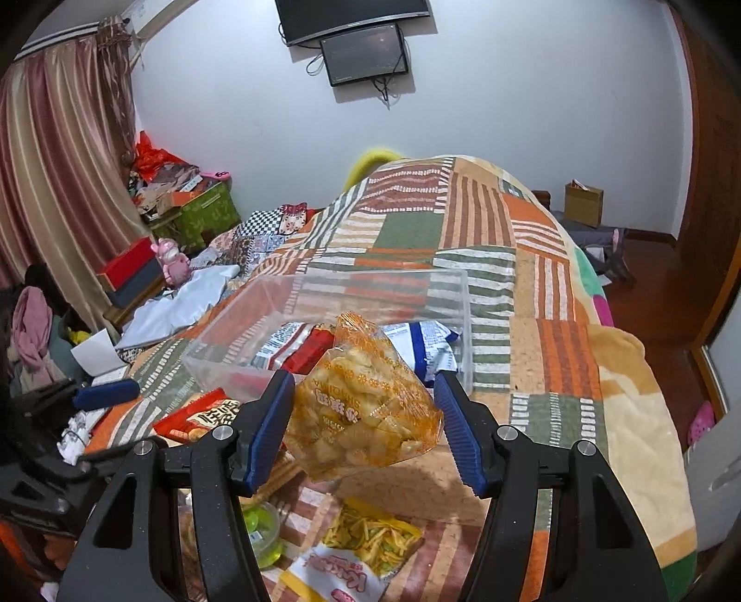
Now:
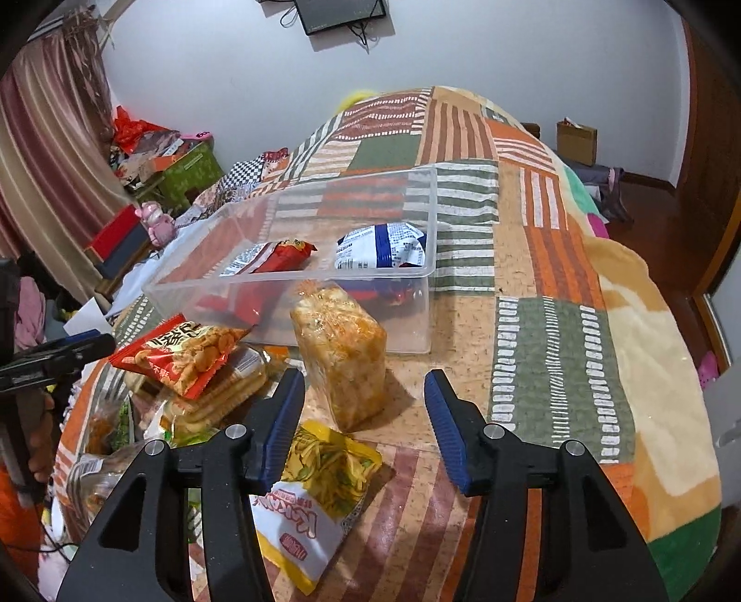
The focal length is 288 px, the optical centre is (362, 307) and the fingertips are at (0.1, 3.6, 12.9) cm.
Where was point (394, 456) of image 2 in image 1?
[425, 527]
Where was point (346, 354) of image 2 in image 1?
[386, 448]
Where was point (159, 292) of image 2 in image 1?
[199, 366]
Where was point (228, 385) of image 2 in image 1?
[280, 465]
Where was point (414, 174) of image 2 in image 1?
[437, 259]
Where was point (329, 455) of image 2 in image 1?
[376, 531]
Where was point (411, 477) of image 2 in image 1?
[439, 543]
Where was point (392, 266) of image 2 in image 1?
[427, 370]
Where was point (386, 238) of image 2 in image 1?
[421, 339]
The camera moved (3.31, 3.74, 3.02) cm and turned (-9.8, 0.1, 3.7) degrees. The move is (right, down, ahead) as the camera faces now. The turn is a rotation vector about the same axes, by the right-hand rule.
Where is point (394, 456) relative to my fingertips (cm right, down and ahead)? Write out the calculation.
Match in image 1: (425, 527)
Lens distortion: too large to triangulate
Estimated depth ≈ 14.1 cm
Right of the camera ≈ 1.7 cm
Down from the camera ≈ 8.2 cm
From the fingertips = (right, down, depth) − fingertips = (1.7, 8.2, 14.1) − (0.1, 3.6, 12.9) = (1.6, 4.6, 1.2) cm
Is that point where the fingertips would close? no
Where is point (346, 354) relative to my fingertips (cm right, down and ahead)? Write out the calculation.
Match in image 1: (386, 448)
Lens distortion: too large to triangulate
Estimated depth ≈ 12.4 cm
Right of the camera = (x − centre x) × depth / focal length = (346 − 362) × 12.4 / 288 = -0.7 cm
Down from the camera = (y − centre y) × depth / focal length = (354 − 307) × 12.4 / 288 = 2.0 cm
From the fingertips = (right, down, depth) − fingertips = (-0.7, 2.0, 12.4) − (0.1, 3.6, 12.9) = (-0.8, -1.6, -0.5) cm
Is that point where the fingertips would close? maybe
